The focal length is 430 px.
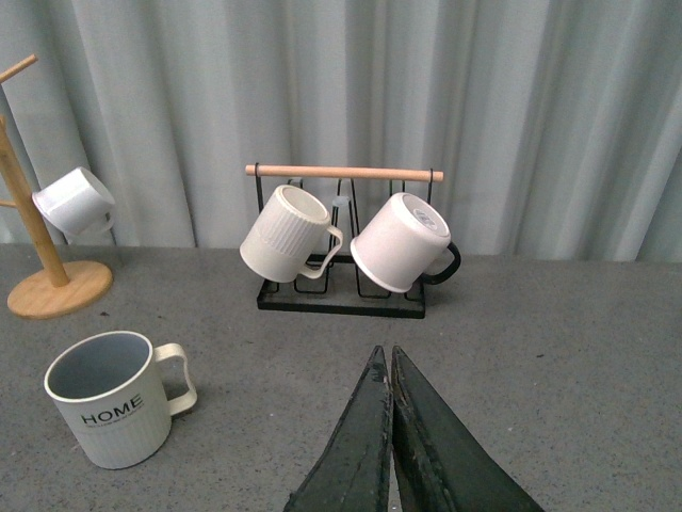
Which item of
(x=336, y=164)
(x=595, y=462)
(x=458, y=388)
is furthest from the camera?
(x=336, y=164)

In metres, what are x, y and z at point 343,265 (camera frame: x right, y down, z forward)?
(0.003, 0.006, 0.669)

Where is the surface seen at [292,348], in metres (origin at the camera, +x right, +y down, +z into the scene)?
(-0.059, 0.105, 0.513)

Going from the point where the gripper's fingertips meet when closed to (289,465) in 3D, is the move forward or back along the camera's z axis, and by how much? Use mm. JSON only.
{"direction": "forward", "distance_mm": 279}

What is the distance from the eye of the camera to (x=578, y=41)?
565 millimetres

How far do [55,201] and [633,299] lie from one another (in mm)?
793

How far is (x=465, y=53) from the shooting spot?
585mm

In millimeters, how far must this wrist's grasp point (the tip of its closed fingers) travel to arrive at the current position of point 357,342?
427

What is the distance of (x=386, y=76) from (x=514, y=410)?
47.0cm

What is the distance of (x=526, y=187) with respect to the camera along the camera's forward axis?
26.53 inches

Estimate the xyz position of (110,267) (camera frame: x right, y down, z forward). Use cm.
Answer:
(-36.9, 1.0, 67.3)

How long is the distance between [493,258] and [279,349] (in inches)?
15.40

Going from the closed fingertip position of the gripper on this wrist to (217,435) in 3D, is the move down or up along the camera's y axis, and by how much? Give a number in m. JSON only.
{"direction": "down", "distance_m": 0.146}

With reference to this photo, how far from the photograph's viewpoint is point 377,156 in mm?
673

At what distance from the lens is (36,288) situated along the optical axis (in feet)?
1.993

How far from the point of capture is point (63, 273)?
1.989ft

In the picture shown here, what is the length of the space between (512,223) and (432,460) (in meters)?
0.683

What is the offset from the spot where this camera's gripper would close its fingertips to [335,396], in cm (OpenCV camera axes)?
(-1.5, 12.0, 34.7)

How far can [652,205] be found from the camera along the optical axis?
64.1 centimetres

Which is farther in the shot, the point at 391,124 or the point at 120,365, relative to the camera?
the point at 391,124

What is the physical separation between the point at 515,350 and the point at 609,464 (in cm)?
15.4

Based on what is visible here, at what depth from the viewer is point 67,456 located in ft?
1.269

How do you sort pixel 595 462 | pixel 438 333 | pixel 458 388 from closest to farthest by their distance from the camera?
1. pixel 595 462
2. pixel 458 388
3. pixel 438 333

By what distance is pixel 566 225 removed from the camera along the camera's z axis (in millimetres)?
675

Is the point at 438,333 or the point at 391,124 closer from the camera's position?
the point at 438,333

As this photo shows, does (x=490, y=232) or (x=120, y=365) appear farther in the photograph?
(x=490, y=232)

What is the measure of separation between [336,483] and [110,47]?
65.0 centimetres
